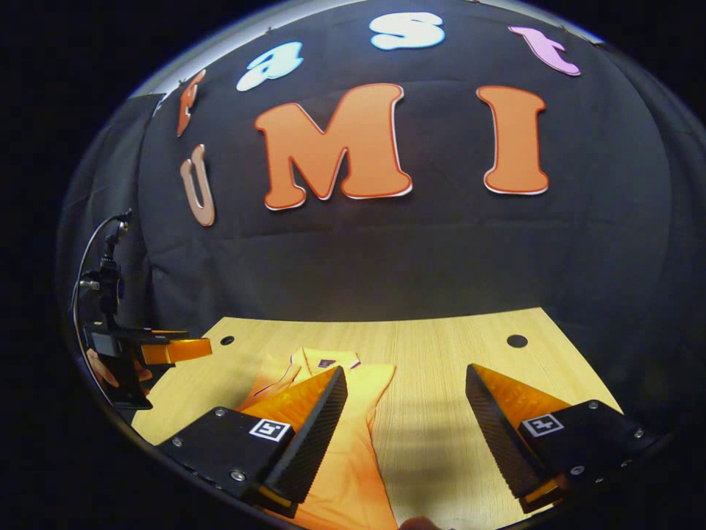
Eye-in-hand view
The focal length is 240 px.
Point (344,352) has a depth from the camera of 21 in.
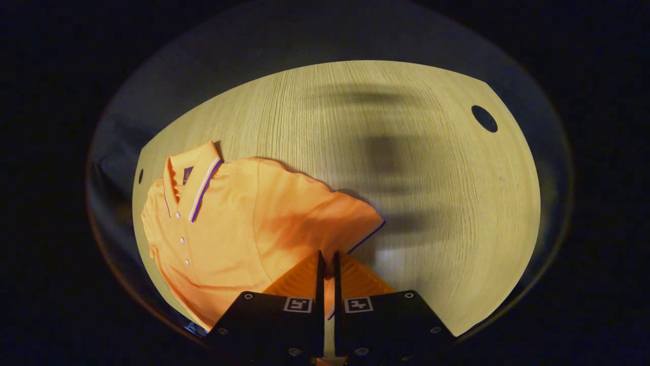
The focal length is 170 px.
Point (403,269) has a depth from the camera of 5 in.
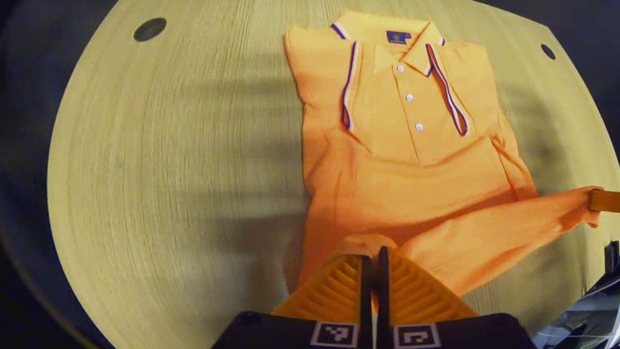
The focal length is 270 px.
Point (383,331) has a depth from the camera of 3 in.
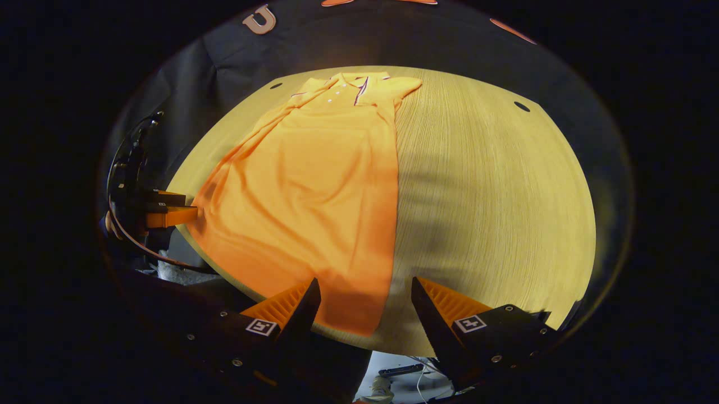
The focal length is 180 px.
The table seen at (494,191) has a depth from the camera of 7 in.
